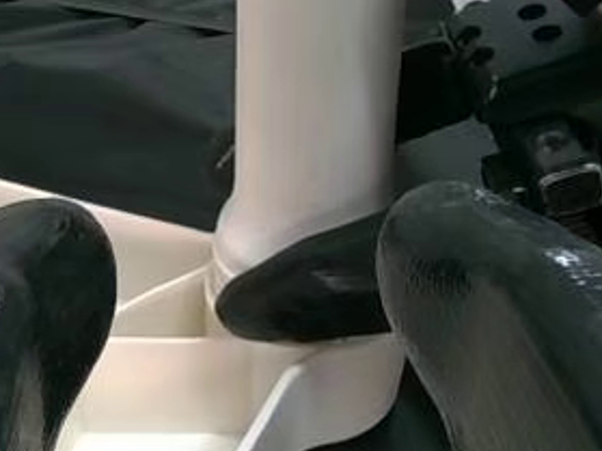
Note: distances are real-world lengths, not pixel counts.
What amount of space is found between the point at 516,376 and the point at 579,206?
0.421 feet

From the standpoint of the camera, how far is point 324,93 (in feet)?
0.660

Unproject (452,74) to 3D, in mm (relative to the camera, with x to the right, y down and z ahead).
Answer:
(36, -37, 216)

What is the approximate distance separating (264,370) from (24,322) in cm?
15.6

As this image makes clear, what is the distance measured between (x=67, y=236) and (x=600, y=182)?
0.133m

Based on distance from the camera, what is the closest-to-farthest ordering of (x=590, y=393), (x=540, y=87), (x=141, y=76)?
(x=590, y=393)
(x=540, y=87)
(x=141, y=76)

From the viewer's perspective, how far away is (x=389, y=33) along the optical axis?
205 mm

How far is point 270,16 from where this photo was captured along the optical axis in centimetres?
19.9

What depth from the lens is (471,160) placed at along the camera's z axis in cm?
23.7

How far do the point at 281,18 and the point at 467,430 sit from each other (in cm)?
13.3

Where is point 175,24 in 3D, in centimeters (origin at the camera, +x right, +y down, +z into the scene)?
(-6.9, -11.0, 47.0)

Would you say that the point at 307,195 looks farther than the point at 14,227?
Yes

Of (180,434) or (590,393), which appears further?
(180,434)

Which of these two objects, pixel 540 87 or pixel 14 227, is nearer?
pixel 14 227

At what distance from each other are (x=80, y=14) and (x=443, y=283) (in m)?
0.443

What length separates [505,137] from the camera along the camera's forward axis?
19.9 centimetres

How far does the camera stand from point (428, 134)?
22.7 centimetres

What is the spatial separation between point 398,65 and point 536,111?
3.3cm

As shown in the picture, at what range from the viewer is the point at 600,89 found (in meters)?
0.192

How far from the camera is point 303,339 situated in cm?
21.8

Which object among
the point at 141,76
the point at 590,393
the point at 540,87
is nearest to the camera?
the point at 590,393

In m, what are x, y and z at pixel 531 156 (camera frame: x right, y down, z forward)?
(0.048, -0.015, 0.192)

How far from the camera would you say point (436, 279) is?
0.089 m
